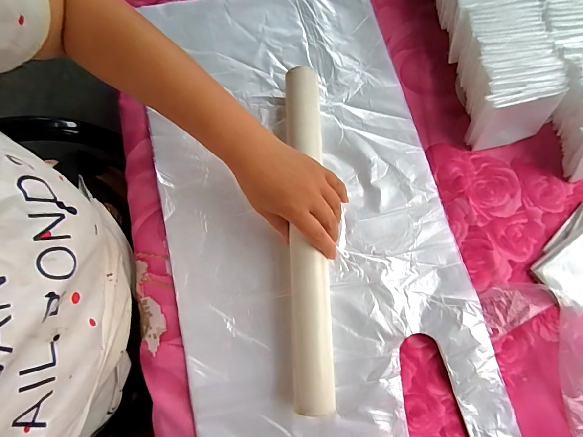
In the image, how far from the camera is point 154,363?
348 mm

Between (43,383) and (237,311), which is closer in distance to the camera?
(43,383)

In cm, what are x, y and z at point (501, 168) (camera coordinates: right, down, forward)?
(24.7, -5.9, 39.3)

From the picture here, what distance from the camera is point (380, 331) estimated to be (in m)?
0.346

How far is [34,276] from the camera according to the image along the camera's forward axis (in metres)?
0.219

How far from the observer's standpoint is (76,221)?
0.821ft

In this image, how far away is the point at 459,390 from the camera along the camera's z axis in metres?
0.335

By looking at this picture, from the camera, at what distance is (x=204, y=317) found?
0.353m

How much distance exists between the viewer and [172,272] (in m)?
0.366

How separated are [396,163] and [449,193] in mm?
70

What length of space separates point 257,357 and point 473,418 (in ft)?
0.729

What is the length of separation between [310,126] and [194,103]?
14.9 centimetres

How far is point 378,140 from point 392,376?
10.23 inches

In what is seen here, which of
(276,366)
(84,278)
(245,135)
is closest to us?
(84,278)

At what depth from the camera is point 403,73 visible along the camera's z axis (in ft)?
1.397

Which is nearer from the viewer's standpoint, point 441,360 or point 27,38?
point 27,38

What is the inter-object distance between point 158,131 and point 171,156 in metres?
0.037

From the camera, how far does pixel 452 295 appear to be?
0.352 m

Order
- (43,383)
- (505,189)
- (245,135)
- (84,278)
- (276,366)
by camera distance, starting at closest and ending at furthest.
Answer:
1. (43,383)
2. (84,278)
3. (245,135)
4. (276,366)
5. (505,189)

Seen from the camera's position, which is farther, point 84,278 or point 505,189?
point 505,189

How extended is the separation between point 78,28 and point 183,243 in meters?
0.213

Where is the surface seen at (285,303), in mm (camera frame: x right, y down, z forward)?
(-6, 90, 352)

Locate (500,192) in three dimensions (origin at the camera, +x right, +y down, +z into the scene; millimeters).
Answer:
(241, -30, 387)
